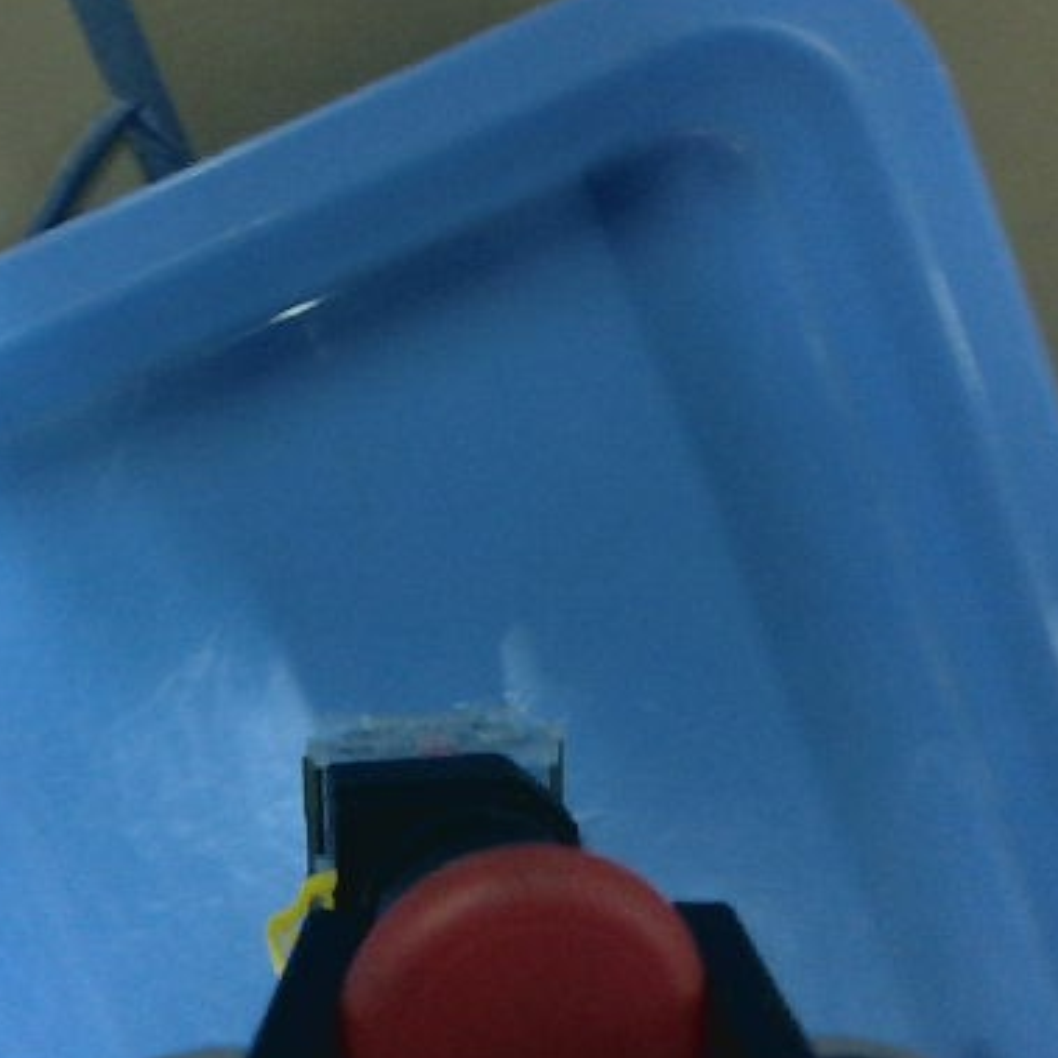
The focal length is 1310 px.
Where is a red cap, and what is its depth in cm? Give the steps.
Location: (523, 997)
Endpoints: (341, 1013), (699, 1013)
Span in pixels = 699 - 341 = 358 px
Real span: about 3.4 cm
Depth = focal length * real span / span in pixels = 1310 * 3.4 / 358 = 12.4 cm
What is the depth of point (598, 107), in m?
0.20
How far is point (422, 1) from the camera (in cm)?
22.1
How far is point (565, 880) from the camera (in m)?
0.13
